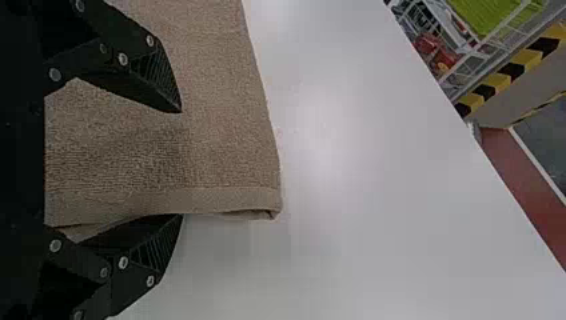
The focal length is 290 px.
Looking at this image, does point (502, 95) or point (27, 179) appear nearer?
point (27, 179)

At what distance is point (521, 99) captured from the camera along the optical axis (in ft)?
6.982

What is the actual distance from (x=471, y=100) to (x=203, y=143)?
2300 mm

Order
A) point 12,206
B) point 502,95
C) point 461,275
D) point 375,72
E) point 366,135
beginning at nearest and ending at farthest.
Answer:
point 12,206 → point 461,275 → point 366,135 → point 375,72 → point 502,95

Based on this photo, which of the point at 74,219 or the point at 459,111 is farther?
the point at 459,111

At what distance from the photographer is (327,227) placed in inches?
9.53

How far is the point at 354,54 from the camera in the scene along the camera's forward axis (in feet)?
1.398

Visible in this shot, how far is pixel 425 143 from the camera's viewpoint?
371 mm

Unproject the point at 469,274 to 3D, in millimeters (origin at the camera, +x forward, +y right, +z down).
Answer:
(277, 175, 111)

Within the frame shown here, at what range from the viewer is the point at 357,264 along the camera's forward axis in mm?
233

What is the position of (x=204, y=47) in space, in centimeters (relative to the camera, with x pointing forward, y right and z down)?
(26.2, -7.5, -10.1)

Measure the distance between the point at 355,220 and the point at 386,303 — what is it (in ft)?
0.225

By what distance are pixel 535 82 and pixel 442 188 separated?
2.309 m

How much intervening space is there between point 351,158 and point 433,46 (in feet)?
5.122

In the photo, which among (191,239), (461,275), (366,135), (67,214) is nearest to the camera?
(67,214)

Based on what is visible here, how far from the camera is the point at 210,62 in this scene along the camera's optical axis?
254 mm

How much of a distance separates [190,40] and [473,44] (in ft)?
6.679

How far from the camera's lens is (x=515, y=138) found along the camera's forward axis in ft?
8.513

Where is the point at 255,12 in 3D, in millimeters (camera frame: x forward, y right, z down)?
(380, -42, -193)

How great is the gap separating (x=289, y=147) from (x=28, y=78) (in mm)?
199

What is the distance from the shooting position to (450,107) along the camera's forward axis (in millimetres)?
456

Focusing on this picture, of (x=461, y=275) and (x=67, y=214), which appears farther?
(x=461, y=275)

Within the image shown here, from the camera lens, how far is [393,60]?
465 millimetres
